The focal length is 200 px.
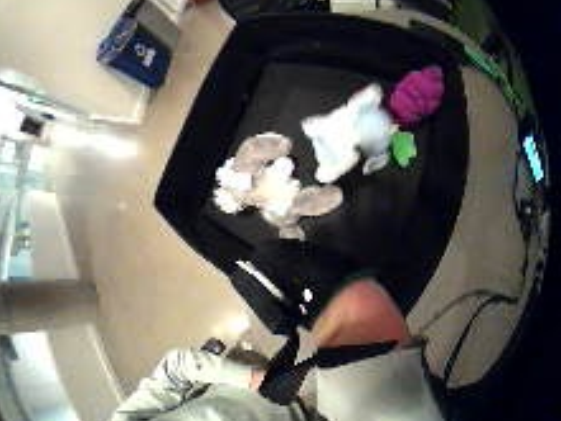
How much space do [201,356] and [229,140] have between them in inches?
22.60

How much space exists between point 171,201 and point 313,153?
294 millimetres

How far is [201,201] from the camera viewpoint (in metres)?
0.419

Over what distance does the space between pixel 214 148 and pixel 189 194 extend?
0.114m

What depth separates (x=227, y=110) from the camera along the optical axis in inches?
15.04

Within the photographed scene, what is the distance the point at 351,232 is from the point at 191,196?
0.321 meters

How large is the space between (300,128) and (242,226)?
231 mm

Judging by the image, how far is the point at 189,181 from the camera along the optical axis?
0.372m

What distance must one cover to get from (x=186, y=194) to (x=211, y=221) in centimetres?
8.3

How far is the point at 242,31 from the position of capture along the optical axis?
1.092 ft

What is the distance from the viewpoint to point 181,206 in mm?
380

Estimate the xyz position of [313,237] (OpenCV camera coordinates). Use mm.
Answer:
(59, 47, 358)

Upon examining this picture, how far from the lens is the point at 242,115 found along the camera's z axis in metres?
0.423

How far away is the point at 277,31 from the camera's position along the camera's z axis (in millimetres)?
326

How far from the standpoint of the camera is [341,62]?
353mm

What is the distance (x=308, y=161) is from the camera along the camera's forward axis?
37.3 centimetres

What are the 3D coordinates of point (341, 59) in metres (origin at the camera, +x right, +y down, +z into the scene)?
(0.148, -0.300, 0.347)

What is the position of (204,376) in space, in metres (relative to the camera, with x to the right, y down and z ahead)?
(-0.159, 0.445, 0.394)
